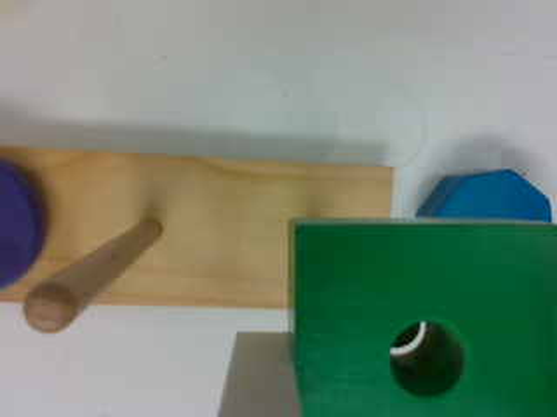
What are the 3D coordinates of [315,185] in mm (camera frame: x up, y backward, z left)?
(13, -304, -21)

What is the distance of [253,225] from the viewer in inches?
11.97

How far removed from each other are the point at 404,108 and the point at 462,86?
38 millimetres

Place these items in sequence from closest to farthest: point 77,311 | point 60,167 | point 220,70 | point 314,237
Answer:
point 314,237 < point 77,311 < point 60,167 < point 220,70

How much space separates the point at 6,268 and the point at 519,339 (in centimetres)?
25.5

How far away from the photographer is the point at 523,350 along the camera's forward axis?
0.113m

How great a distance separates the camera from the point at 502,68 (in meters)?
0.327

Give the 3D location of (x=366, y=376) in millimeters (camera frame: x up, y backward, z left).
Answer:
(-35, -112, -18)

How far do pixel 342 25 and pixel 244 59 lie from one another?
0.062 metres

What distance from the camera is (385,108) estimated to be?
1.063 ft

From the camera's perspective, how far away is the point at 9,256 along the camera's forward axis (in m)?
0.280

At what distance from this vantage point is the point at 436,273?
112 millimetres

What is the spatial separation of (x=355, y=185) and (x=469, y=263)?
0.196 m

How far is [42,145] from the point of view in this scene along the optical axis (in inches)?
12.31

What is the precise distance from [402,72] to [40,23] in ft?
0.698

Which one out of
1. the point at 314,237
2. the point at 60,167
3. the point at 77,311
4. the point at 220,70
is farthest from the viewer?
the point at 220,70

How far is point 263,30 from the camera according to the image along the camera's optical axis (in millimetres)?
316

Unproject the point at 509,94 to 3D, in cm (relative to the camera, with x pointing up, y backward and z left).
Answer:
(6.9, -32.8, -14.0)

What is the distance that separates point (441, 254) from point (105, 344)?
263 mm

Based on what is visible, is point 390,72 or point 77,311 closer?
point 77,311

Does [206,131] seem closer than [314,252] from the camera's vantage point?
No

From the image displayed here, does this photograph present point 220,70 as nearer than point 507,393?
No

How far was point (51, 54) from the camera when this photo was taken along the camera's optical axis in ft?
1.016
